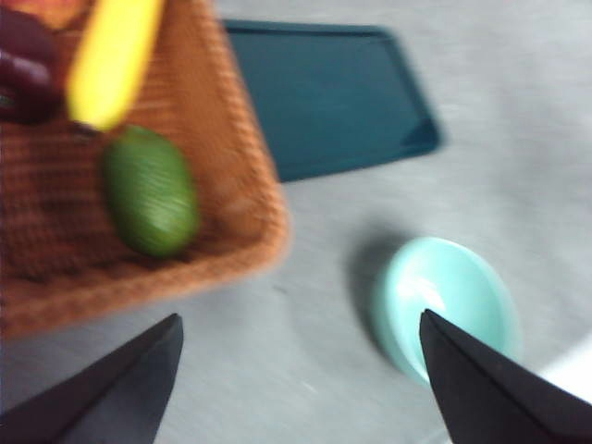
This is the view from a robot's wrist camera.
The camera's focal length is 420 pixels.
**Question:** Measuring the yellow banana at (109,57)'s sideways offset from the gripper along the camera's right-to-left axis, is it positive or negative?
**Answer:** positive

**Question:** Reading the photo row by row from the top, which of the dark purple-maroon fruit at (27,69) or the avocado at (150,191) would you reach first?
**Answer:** the dark purple-maroon fruit

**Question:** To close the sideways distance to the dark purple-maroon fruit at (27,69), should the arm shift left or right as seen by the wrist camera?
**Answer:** left

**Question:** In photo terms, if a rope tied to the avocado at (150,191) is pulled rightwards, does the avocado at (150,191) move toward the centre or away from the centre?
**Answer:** toward the centre

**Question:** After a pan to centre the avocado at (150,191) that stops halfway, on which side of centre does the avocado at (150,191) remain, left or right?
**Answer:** left

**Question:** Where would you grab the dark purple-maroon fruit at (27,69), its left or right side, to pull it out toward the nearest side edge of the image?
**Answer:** left

